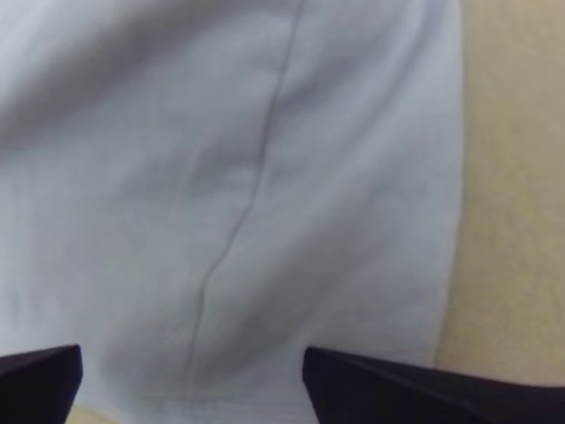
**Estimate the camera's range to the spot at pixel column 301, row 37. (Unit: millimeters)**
Its depth is about 140mm.

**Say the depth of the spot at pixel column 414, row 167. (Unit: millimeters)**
134mm from the camera.

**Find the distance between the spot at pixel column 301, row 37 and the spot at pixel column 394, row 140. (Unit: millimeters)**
48mm

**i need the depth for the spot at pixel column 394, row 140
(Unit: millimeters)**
Around 135mm.

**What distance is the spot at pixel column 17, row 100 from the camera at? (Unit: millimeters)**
Roughly 137mm from the viewpoint.

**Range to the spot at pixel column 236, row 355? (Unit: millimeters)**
It's 127mm away.

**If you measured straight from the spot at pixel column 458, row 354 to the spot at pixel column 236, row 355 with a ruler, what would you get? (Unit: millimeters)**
My estimate is 75mm.

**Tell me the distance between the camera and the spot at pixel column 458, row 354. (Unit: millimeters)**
Roughly 127mm from the viewpoint.

